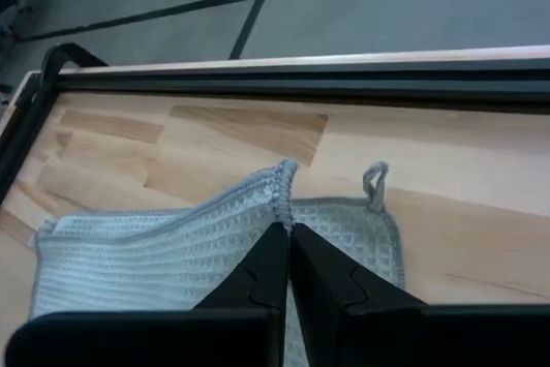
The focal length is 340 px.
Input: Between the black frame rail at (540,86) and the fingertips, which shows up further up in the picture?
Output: The black frame rail at (540,86) is further up in the picture.
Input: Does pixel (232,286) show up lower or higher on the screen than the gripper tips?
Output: In the picture, pixel (232,286) appears lower than the gripper tips.
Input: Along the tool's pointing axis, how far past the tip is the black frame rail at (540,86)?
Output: The black frame rail at (540,86) is 71 mm ahead.
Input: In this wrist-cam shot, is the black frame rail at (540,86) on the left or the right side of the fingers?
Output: Confirmed: right.
